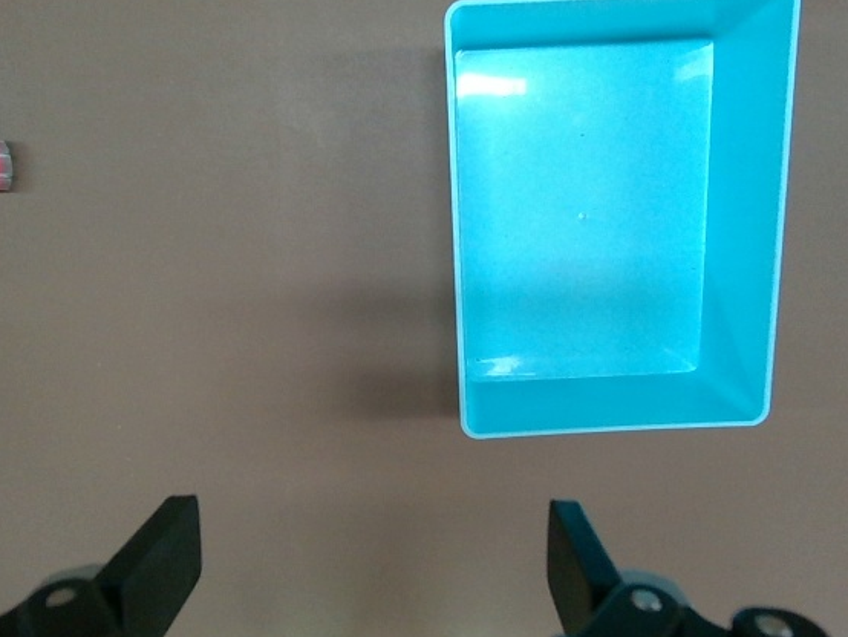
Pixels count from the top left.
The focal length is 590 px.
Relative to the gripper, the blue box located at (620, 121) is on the right.
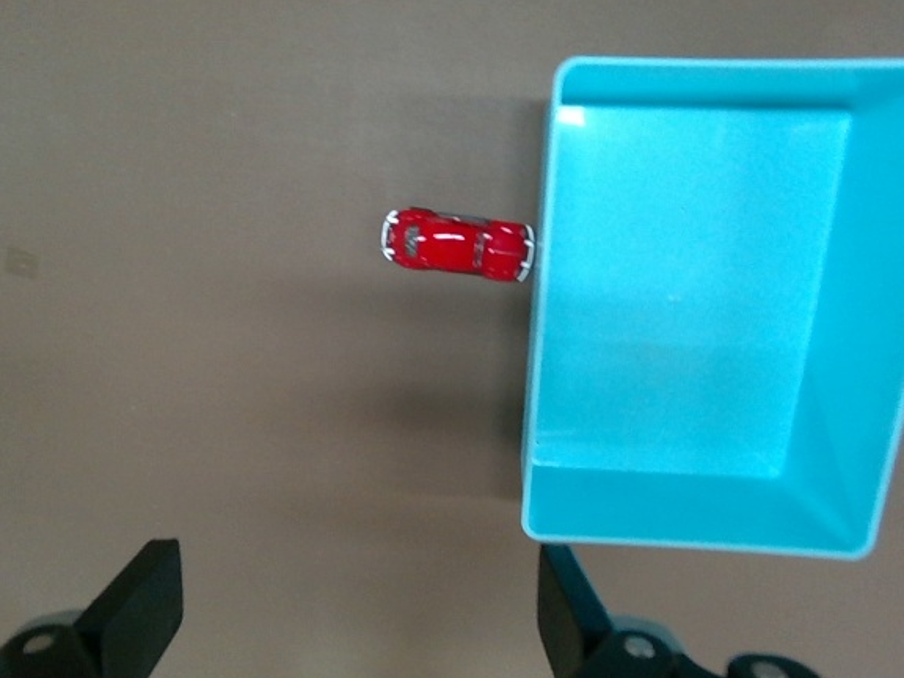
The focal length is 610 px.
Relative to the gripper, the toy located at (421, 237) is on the right.
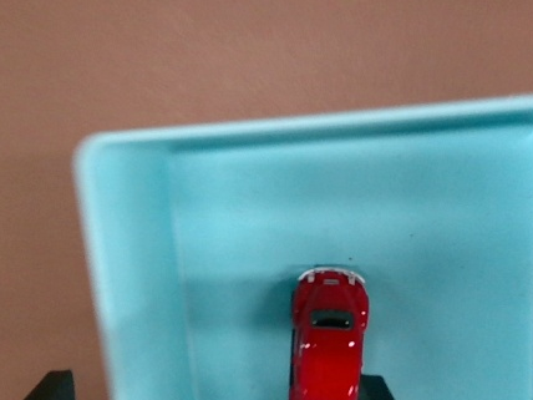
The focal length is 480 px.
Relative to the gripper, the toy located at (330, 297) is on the right.
